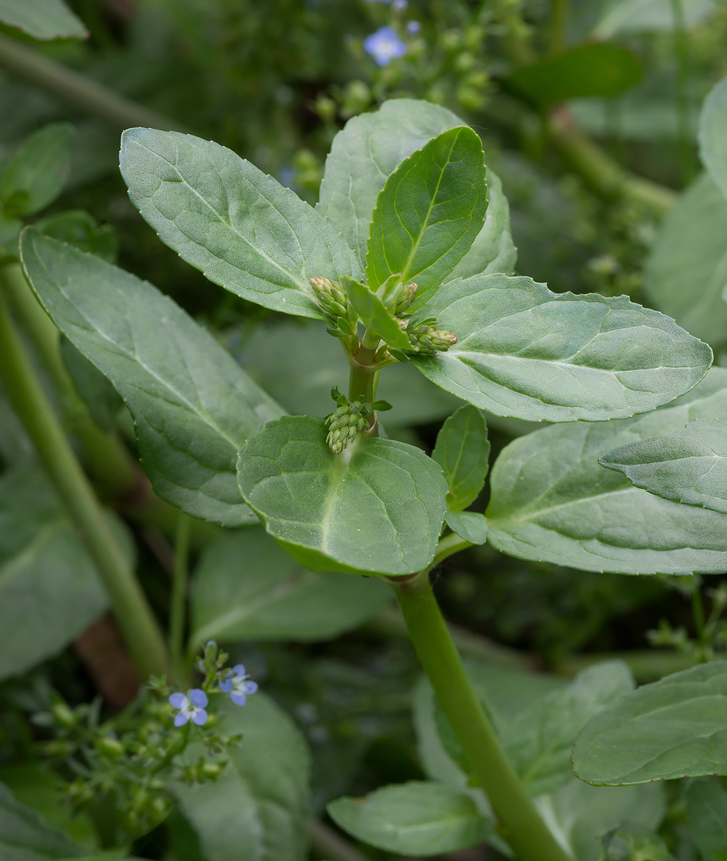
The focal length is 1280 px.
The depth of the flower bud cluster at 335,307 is 18.2 centimetres.
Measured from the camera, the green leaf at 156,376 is 20.1 centimetres away.
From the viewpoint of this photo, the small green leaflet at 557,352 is 17.9 centimetres away.
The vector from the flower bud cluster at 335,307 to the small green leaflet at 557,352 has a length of 3.2 centimetres.
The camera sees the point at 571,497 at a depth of 19.7 centimetres.
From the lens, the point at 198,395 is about 20.4 centimetres away.
